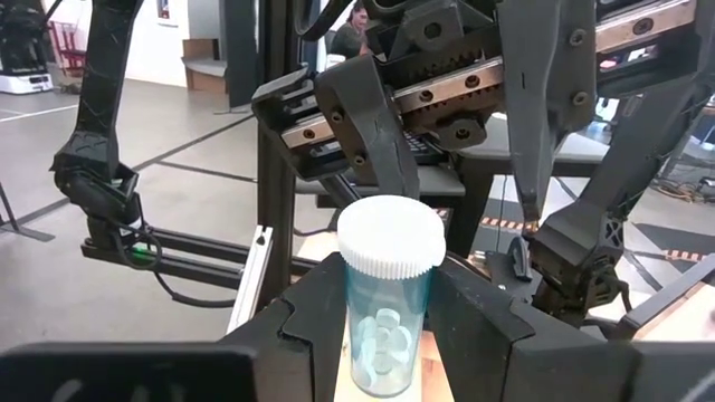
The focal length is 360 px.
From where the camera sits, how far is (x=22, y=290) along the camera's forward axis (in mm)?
1561

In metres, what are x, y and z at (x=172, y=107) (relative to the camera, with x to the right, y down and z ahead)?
(-2.188, -1.125, 4.322)

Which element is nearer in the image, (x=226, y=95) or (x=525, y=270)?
(x=525, y=270)

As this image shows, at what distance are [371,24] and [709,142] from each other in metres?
5.367

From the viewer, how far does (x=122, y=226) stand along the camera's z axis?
49.1 centimetres

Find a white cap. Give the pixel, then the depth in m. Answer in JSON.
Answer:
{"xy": [390, 241], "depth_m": 0.087}

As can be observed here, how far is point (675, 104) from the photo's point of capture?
33.7cm

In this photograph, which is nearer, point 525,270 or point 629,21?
point 629,21

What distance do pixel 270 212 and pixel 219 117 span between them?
13.564 ft

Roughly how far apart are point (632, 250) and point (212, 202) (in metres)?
2.885

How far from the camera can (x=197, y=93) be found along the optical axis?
5.080 m

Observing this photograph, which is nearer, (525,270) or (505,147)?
(525,270)

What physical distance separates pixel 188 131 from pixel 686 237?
4.395 metres

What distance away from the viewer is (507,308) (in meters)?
0.069

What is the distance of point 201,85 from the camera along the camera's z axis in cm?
513.0

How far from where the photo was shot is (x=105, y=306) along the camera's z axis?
1.539 meters

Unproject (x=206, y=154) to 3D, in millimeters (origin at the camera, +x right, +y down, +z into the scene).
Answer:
(-1291, -406, 3135)

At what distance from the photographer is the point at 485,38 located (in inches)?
5.99
